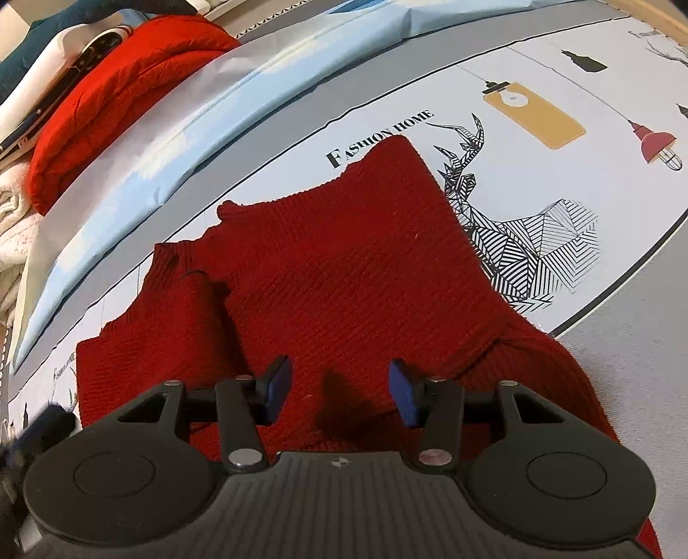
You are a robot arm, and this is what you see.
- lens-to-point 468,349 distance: 6.1 inches
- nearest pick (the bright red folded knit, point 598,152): Point 598,152
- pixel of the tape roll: Not in the image
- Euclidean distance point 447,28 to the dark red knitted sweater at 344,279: 19.0 inches
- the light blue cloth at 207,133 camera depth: 18.2 inches
